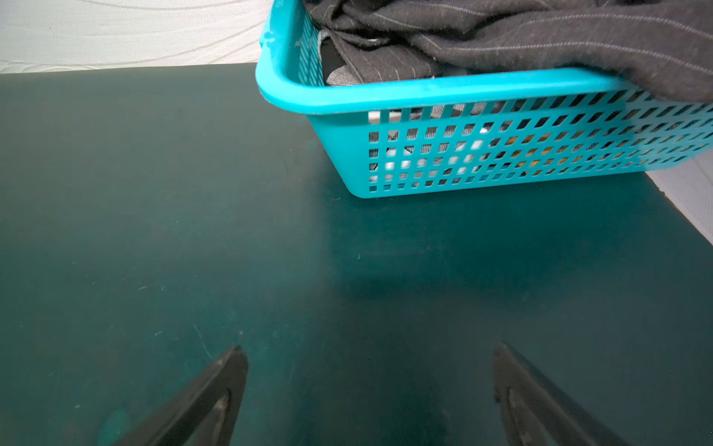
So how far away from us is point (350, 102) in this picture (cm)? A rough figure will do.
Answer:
Around 12 centimeters.
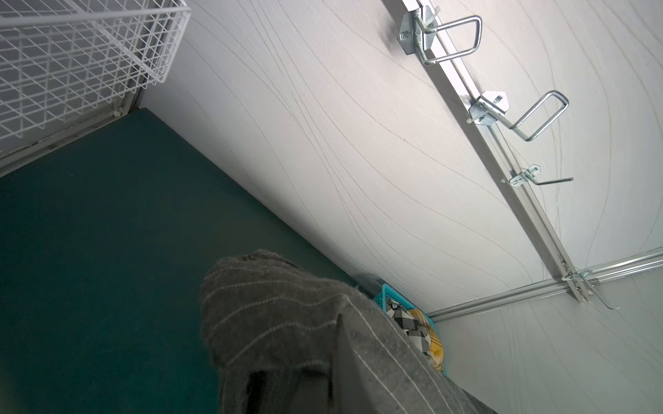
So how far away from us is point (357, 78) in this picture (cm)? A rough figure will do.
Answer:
Around 46 centimeters.
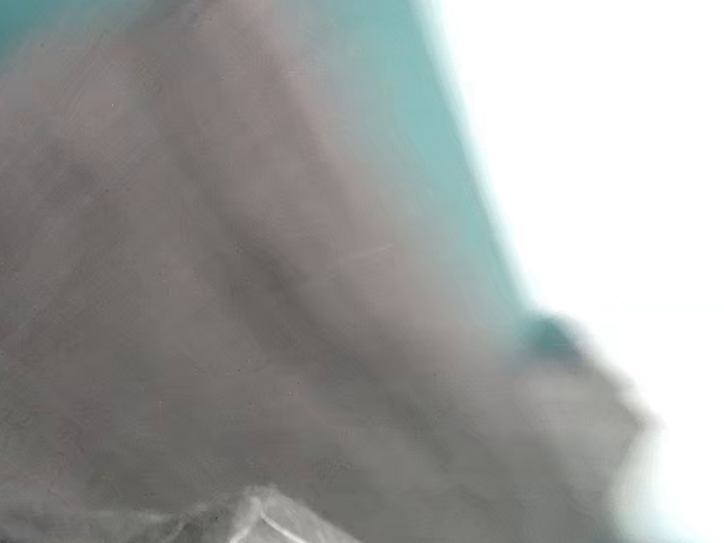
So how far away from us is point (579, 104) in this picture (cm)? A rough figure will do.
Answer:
Around 38 centimeters.
